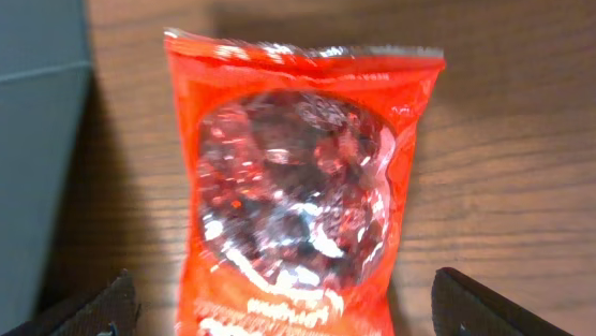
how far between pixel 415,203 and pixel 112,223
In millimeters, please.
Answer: 163 millimeters
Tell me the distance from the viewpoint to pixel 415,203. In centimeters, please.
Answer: 15.9 centimeters
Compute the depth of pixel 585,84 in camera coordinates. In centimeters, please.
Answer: 14.1 centimeters
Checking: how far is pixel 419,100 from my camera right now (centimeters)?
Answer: 12.8 centimeters
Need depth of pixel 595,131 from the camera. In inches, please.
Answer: 5.6 inches
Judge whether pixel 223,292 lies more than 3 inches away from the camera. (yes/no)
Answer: Yes
